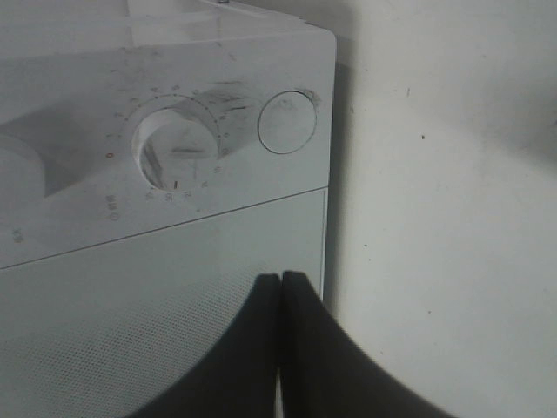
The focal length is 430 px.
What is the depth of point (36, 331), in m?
0.224
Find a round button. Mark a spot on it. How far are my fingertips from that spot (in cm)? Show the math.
Where the fingertips would meet: pixel (279, 305), depth: about 12.0 cm
Round button: pixel (287, 122), depth: about 23.6 cm
Forward = object depth - fingertip depth = 23.6 - 12.0 = 11.6 cm
Right of the fingertips: about 0.5 cm
Down from the fingertips: about -6.9 cm
Total distance = sqrt(forward^2 + right^2 + down^2) = sqrt(11.6^2 + 0.5^2 + (-6.9)^2) = 13.5 cm
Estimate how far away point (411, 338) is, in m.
0.254
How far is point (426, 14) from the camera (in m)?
0.195
